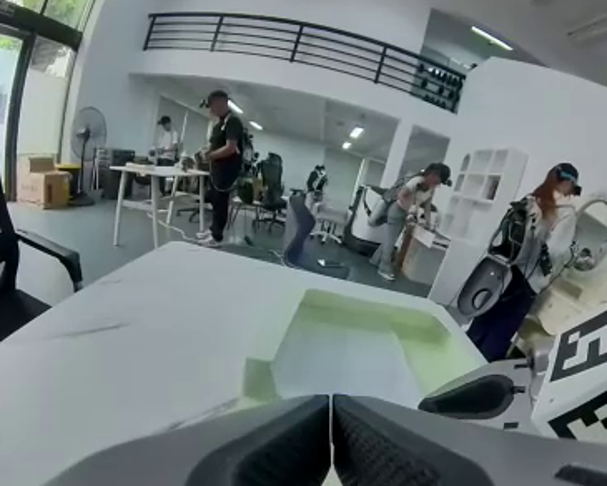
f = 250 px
The distance between the lens and the surface at (x=340, y=222) is 4.49 m.
The surface at (x=503, y=337) sits 1.50 m from the camera.
Measured from the camera, the tray seen at (x=366, y=318) is 0.45 m away.
The distance between the lens and the surface at (x=463, y=398) is 0.18 m.
